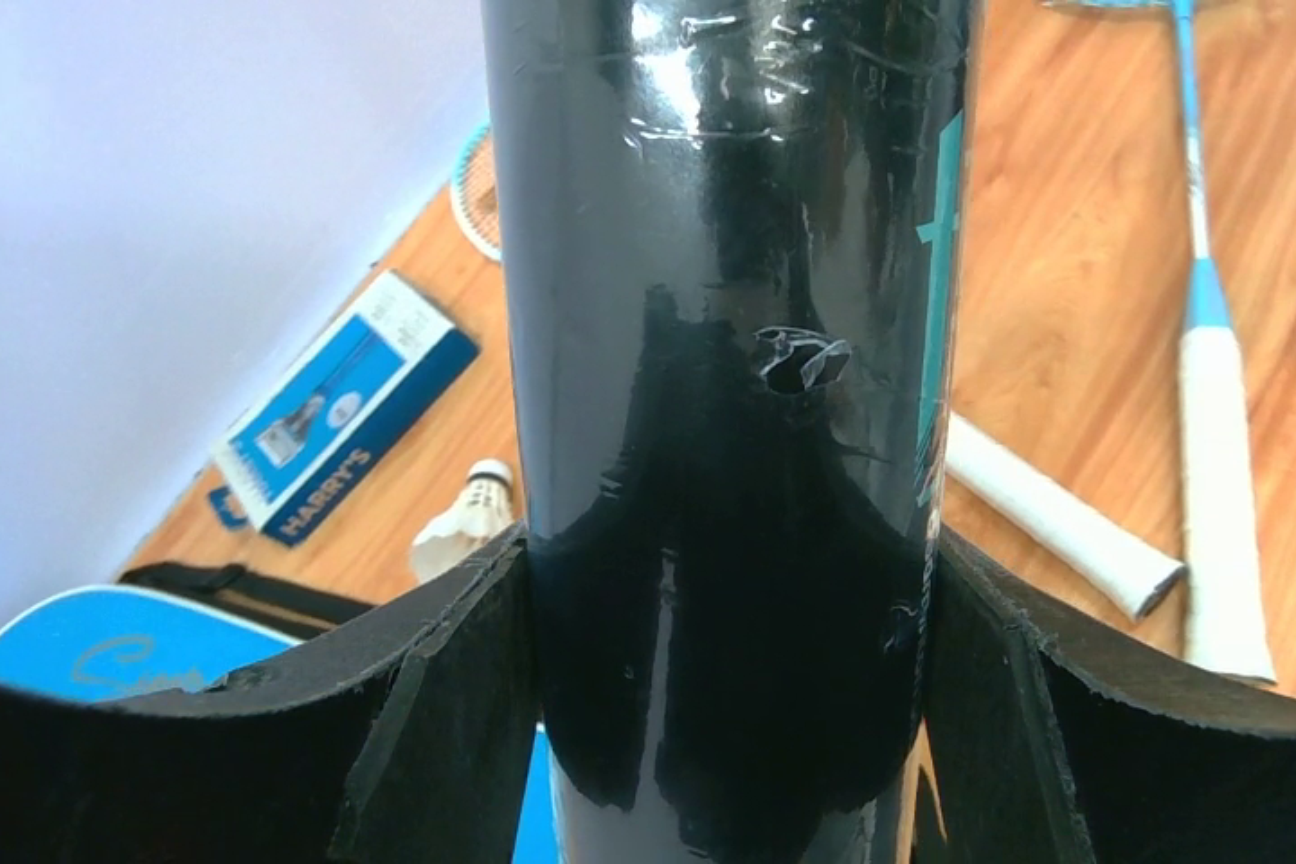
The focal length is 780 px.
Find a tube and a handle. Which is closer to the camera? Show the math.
Tube: pixel (731, 134), depth ≈ 8.1 cm
Handle: pixel (1224, 638), depth ≈ 29.7 cm
Comparison: 8.1 < 29.7
Closer to the camera: tube
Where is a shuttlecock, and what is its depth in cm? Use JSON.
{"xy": [461, 530], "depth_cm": 42.6}
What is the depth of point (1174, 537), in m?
0.34
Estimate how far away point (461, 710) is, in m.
0.09
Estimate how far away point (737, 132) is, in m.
0.08
